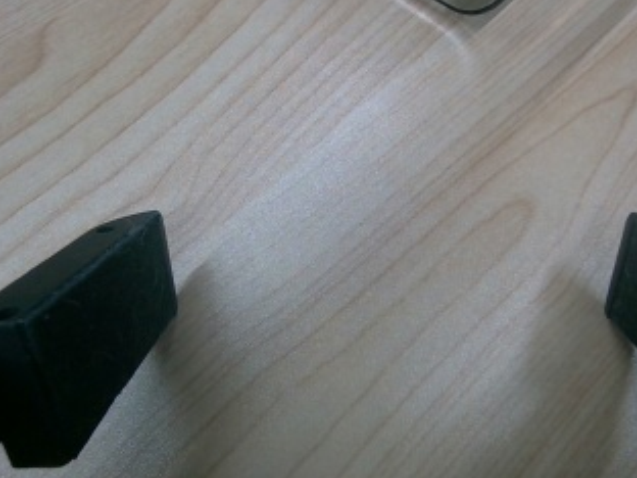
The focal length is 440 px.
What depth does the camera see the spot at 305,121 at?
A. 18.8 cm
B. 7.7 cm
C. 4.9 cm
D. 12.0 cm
D
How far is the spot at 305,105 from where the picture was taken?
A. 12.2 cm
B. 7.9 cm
A
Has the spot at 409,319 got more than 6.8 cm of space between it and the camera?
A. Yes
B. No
A
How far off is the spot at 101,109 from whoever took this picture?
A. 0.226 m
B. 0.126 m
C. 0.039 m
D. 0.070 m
B
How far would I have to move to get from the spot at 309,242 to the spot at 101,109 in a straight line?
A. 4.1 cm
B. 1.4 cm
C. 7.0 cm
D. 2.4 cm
C
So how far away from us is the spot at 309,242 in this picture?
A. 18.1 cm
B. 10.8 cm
B
